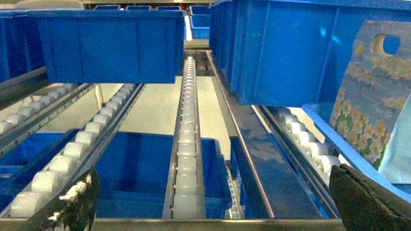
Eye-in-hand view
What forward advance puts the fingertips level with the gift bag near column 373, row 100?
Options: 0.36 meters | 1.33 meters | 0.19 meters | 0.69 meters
0.19 meters
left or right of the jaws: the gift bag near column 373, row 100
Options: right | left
right
